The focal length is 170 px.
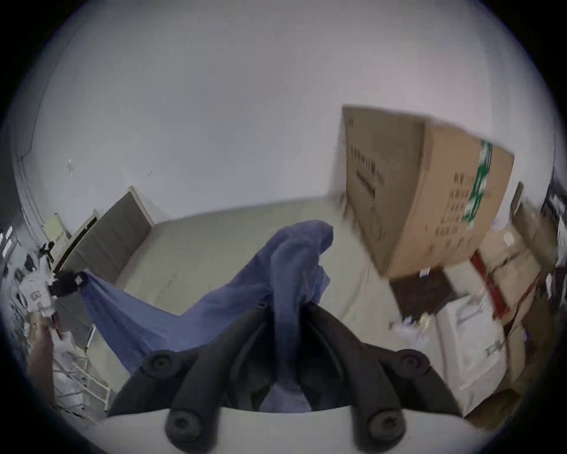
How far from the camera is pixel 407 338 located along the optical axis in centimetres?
31.8

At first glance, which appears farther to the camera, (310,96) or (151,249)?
(151,249)

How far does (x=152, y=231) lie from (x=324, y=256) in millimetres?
1258

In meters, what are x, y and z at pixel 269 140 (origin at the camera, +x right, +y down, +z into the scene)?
(-0.072, -0.446, 0.793)

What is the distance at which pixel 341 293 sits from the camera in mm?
498

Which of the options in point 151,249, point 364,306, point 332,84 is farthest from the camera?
point 151,249

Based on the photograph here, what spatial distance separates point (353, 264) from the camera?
57.4 cm

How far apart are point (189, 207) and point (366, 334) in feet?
3.987

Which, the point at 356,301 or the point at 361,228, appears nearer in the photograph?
the point at 356,301

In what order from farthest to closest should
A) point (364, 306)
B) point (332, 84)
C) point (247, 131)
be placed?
point (247, 131), point (332, 84), point (364, 306)

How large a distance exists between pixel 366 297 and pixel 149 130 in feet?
4.532

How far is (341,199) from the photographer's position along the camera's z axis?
0.908 meters

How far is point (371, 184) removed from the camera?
549 millimetres

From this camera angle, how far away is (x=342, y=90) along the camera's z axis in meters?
0.595

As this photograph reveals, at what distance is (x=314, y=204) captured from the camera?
2.980ft

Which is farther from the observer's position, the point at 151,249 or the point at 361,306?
the point at 151,249

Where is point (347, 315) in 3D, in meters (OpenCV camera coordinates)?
(0.194, 0.265, 0.439)

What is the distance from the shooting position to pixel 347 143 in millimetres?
743

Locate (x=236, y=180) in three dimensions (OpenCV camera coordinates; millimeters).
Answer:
(-273, -277, 937)

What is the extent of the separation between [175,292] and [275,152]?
2.731ft

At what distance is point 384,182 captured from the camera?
434mm

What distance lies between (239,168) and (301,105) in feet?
1.565

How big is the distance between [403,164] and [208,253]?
82.9 centimetres
